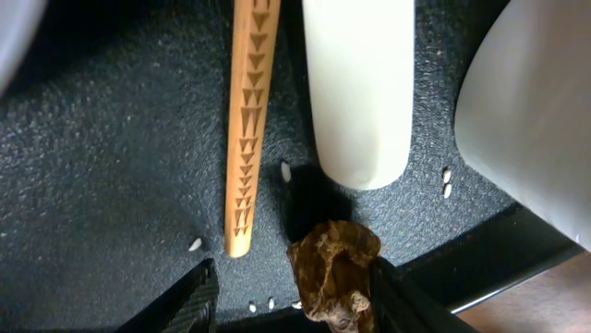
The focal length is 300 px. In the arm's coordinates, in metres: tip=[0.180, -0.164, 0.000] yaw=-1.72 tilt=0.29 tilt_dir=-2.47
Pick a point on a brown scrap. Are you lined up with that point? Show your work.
Brown scrap: pixel (333, 268)
Going straight down, the gripper lands at: (293, 273)
Offset right in the image ≈ 0.011 m
Offset up in the image ≈ 0.006 m
Image right, in the arm's axes = (cos(yaw), sin(yaw)) = (cos(-1.72), sin(-1.72)) = (-0.149, -0.989)
Image up, in the arm's axes = (-sin(yaw), cos(yaw)) = (0.989, -0.149)
Move = offset right × image right + offset up × image up = 0.011 × (-0.149, -0.989) + 0.006 × (0.989, -0.149) = (0.004, -0.012) m
Target = tip + move = (0.180, -0.164) + (0.004, -0.012) = (0.184, -0.176) m
Length of the move = √(0.004² + (-0.012)²) = 0.013 m
Lined up (within 0.02 m)? 0.013 < 0.02, so yes
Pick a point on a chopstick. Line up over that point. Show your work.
Chopstick: pixel (247, 120)
Going straight down, the gripper lands at: (293, 273)
Offset right in the image ≈ -0.010 m
Offset up in the image ≈ 0.053 m
Image right, in the arm's axes = (cos(yaw), sin(yaw)) = (cos(-1.72), sin(-1.72)) = (-0.149, -0.989)
Image up, in the arm's axes = (-sin(yaw), cos(yaw)) = (0.989, -0.149)
Move = offset right × image right + offset up × image up = -0.010 × (-0.149, -0.989) + 0.053 × (0.989, -0.149) = (0.054, 0.002) m
Target = tip + move = (0.180, -0.164) + (0.054, 0.002) = (0.234, -0.162) m
Length of the move = √(0.054² + 0.002²) = 0.054 m
Lined up already (within 0.02 m)? 0.054 ≥ 0.02, so no
